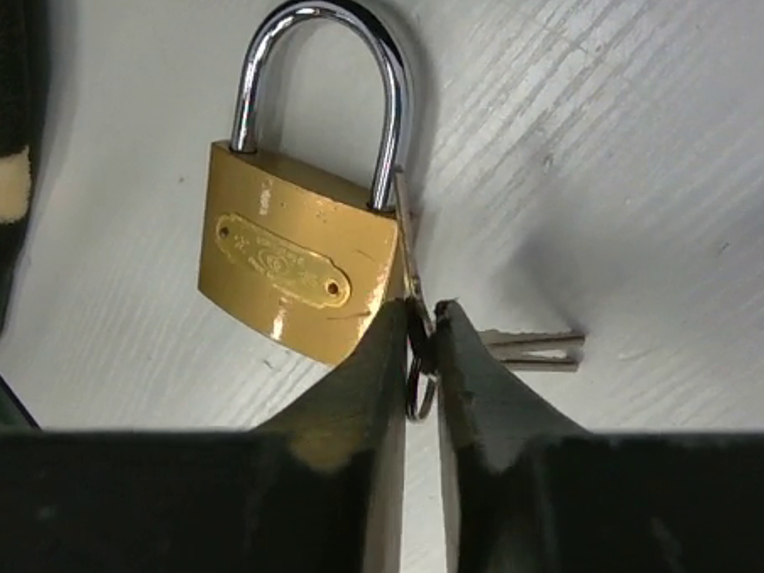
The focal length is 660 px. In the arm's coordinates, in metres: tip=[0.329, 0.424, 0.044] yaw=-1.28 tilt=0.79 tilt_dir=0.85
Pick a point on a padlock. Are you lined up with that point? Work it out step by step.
Padlock: at (301, 245)
Spot straight below the gripper: (477, 277)
Error right in the image ≈ -0.046 m
Error up in the image ≈ 0.006 m
Image right, in the arm's axes = (cos(yaw), sin(yaw)) = (cos(-1.28), sin(-1.28)) = (0.287, -0.958)
Image up, in the arm's axes = (-sin(yaw), cos(yaw)) = (0.958, 0.287)
Move = error right × image right + error up × image up = -0.046 × (0.287, -0.958) + 0.006 × (0.958, 0.287) = (-0.007, 0.046) m
New position = tip + move = (0.329, 0.424) + (-0.007, 0.046) = (0.322, 0.470) m
Length of the move = √((-0.007)² + 0.046²) = 0.047 m
Lined up (within 0.02 m)? 0.047 ≥ 0.02, so no
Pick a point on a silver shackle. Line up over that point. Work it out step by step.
Silver shackle: at (313, 7)
Spot straight below the gripper: (477, 277)
Error right in the image ≈ -0.042 m
Error up in the image ≈ 0.069 m
Image right, in the arm's axes = (cos(yaw), sin(yaw)) = (cos(-1.28), sin(-1.28)) = (0.287, -0.958)
Image up, in the arm's axes = (-sin(yaw), cos(yaw)) = (0.958, 0.287)
Move = error right × image right + error up × image up = -0.042 × (0.287, -0.958) + 0.069 × (0.958, 0.287) = (0.054, 0.060) m
New position = tip + move = (0.329, 0.424) + (0.054, 0.060) = (0.383, 0.484) m
Length of the move = √(0.054² + 0.060²) = 0.081 m
Lined up before moving (within 0.02 m)? 0.081 ≥ 0.02, so no
